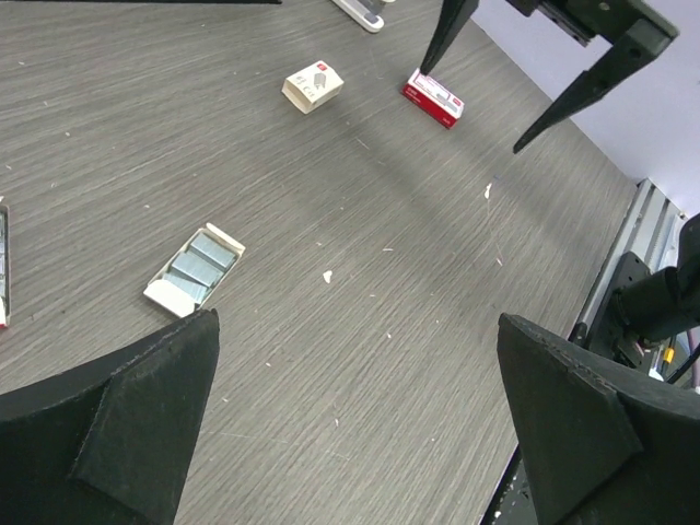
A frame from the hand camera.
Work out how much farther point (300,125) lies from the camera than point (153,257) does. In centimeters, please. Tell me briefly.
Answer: Around 11.7 centimetres deeper.
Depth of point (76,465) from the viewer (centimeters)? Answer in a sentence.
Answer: That's 7.6 centimetres.
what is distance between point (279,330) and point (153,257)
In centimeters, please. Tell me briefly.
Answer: approx 9.1 centimetres
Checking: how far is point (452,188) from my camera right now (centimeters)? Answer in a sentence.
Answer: It's 46.8 centimetres away.
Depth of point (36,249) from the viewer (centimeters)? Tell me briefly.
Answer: Approximately 26.9 centimetres.
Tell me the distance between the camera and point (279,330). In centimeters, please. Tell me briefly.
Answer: 31.1 centimetres, roughly.
